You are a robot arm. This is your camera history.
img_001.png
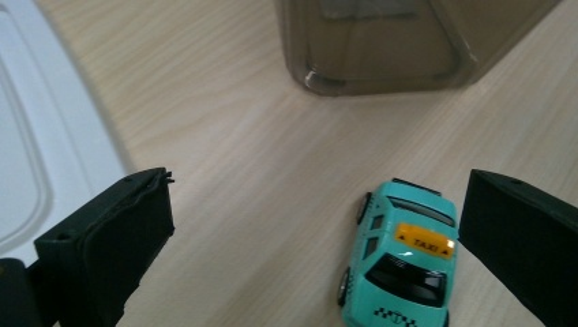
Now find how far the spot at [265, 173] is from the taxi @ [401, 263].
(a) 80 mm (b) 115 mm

a

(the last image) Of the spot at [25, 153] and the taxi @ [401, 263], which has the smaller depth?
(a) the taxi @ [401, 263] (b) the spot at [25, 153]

a

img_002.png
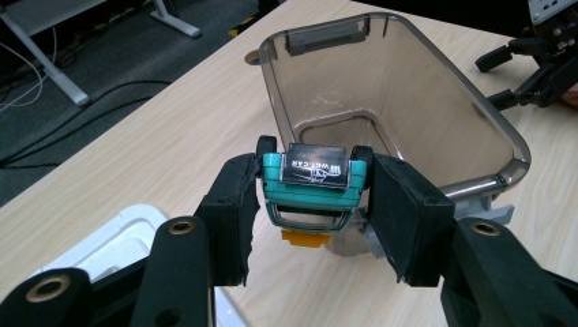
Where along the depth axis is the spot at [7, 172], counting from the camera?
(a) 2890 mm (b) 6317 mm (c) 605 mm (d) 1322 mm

d

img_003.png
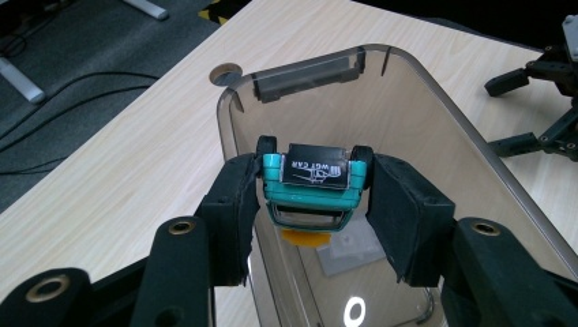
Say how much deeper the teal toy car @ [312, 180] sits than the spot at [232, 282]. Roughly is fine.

21 mm

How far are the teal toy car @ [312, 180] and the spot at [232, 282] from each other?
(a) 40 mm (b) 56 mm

a

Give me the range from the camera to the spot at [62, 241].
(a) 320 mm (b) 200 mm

a

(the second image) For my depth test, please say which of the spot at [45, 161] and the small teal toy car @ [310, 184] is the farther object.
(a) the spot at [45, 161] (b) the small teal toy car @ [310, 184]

a

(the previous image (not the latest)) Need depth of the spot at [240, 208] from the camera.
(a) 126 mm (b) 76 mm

b

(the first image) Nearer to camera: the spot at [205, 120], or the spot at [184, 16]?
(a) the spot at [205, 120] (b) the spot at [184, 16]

a

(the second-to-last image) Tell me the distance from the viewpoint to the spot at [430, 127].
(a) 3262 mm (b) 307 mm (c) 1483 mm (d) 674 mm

b

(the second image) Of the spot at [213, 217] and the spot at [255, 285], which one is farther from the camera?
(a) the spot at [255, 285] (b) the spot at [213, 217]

a

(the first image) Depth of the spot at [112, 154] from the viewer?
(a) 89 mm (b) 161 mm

b

